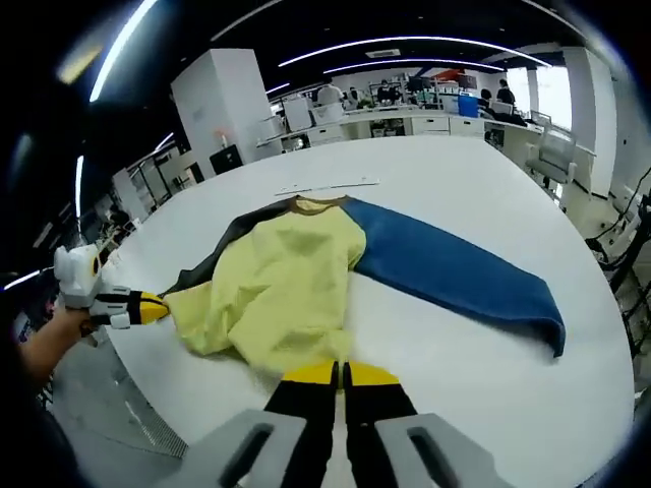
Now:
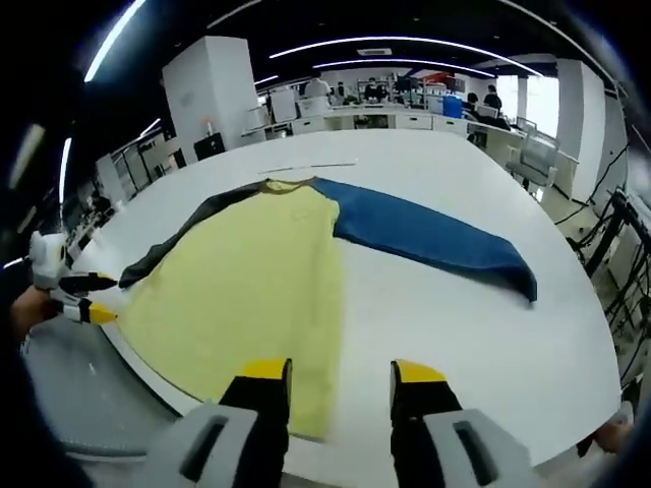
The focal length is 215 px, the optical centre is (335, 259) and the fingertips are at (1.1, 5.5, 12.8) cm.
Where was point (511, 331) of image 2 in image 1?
[532, 390]
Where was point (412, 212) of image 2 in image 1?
[441, 243]
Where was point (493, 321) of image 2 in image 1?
[518, 381]
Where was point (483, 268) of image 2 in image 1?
[513, 319]
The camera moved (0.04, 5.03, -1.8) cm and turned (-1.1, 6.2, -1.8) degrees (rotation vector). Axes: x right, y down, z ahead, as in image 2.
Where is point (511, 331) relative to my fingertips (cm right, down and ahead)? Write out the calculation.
In image 1: (532, 390)
Lens distortion: too large to triangulate
Estimated depth ≈ 14.7 cm
Right of the camera ≈ 16.9 cm
Down from the camera ≈ 6.9 cm
Offset = (right, down, depth) - fingertips = (16.9, 6.9, 14.7) - (1.1, 5.5, 12.8) = (15.8, 1.4, 1.9) cm
Between the fingers? no
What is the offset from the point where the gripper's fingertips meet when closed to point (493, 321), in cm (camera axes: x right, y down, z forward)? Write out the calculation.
In image 1: (518, 381)
Lens distortion: too large to triangulate
Estimated depth ≈ 16.0 cm
Right of the camera ≈ 15.2 cm
Down from the camera ≈ 6.0 cm
Offset = (right, down, depth) - fingertips = (15.2, 6.0, 16.0) - (1.1, 5.5, 12.8) = (14.1, 0.5, 3.2) cm
Between the fingers? no
